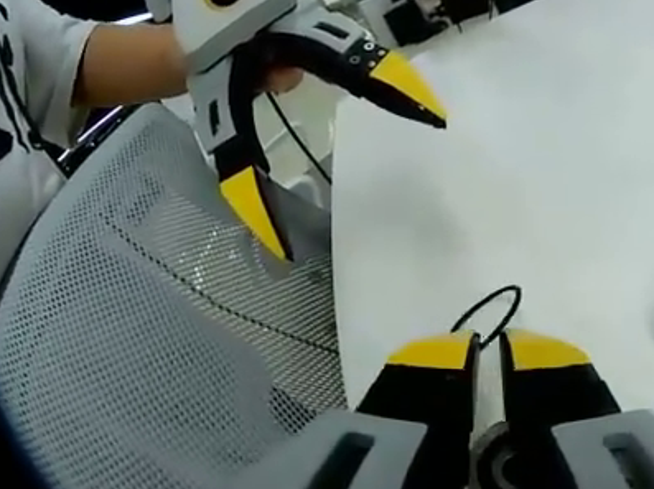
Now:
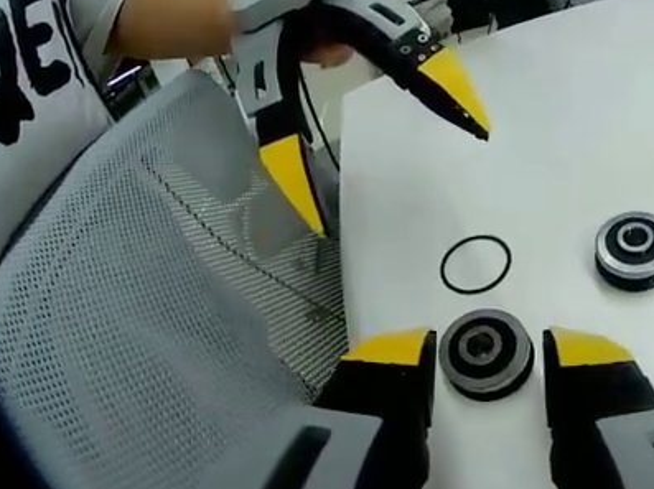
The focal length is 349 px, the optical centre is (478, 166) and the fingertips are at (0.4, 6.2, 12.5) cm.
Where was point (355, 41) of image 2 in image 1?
[303, 62]
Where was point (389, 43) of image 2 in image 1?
[338, 56]
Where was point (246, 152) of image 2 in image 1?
[209, 189]
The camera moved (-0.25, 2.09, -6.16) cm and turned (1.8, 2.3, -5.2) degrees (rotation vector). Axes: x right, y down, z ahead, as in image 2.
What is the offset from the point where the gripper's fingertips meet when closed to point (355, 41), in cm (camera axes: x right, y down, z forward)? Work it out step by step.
In image 1: (303, 62)
Lens distortion: too large to triangulate
Depth by eye ≈ 18.1 cm
Right of the camera ≈ -7.1 cm
Down from the camera ≈ -7.1 cm
Offset = (right, down, depth) - fingertips = (-7.1, -7.1, 18.1) - (0.4, 6.2, 12.5) = (-7.5, -13.3, 5.6) cm
Between the fingers? no
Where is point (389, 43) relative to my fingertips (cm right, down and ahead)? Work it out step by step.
In image 1: (338, 56)
Lens distortion: significant, but it mostly cancels in the depth
With the camera's turn undone = (338, 56) rotated by (-1.8, -2.3, 5.2) degrees = (333, 53)
Disparity in x = 333 - 389 = -56 px
Pixels from centre = 333 - 478 = -145 px
Depth = (focal length * move right - pixels from centre * move ahead) / disparity = (349 * (-0.25) - (-145) * (-6.16)) / (-56) = (-87.25 - 893.2) / (-56) = -980.45 / (-56) = 17.5 cm
Right of the camera ≈ -4.8 cm
Down from the camera ≈ -6.6 cm
Offset = (right, down, depth) - fingertips = (-4.8, -6.6, 17.5) - (0.4, 6.2, 12.5) = (-5.2, -12.8, 5.0) cm
Between the fingers? no
